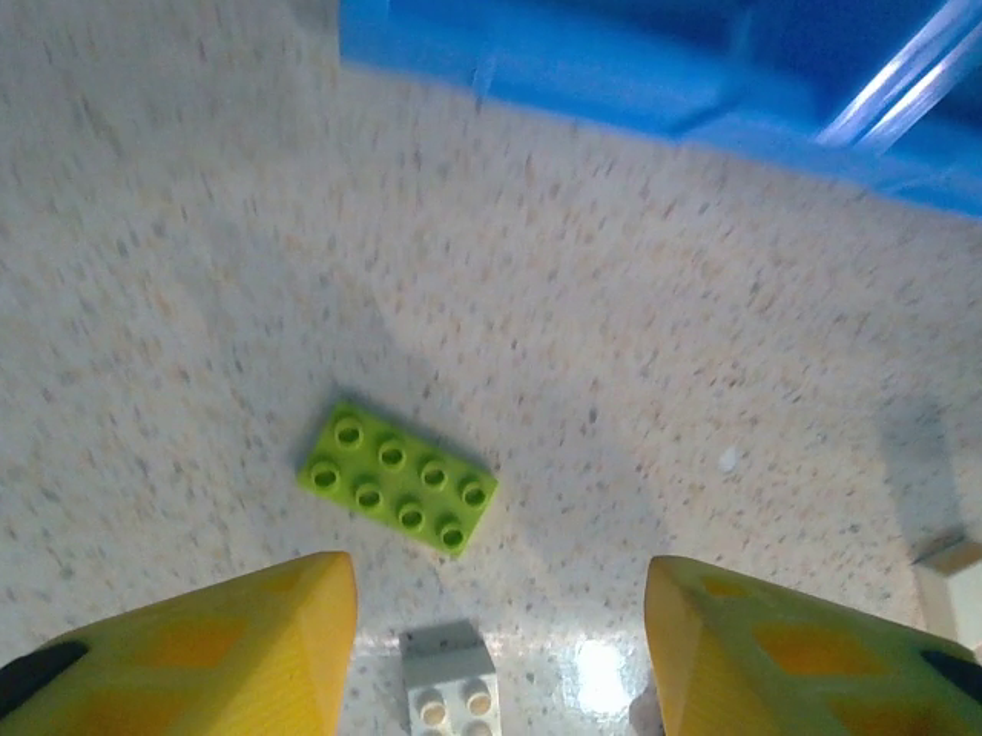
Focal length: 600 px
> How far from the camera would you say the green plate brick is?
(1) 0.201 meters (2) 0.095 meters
(1) 0.201 meters
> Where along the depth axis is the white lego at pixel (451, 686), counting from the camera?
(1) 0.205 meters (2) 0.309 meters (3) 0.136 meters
(1) 0.205 meters
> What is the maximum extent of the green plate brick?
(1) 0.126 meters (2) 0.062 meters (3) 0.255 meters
(2) 0.062 meters
